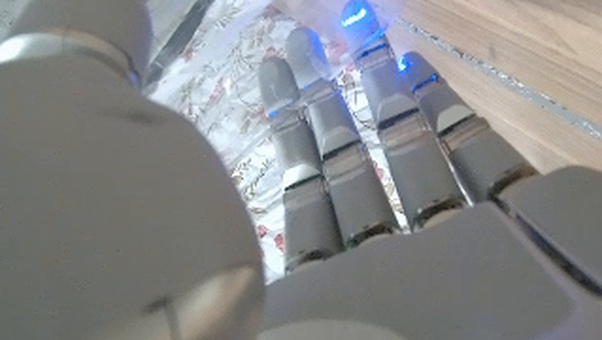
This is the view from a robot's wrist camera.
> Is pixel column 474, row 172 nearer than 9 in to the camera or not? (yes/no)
Yes.
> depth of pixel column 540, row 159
14.8 in.
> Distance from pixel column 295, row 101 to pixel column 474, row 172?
2.4 in.
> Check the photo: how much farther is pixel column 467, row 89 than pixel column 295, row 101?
8.4 in.
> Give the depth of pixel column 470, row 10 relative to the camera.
8.4 in.
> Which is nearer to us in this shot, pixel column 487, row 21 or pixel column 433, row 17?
Pixel column 487, row 21.
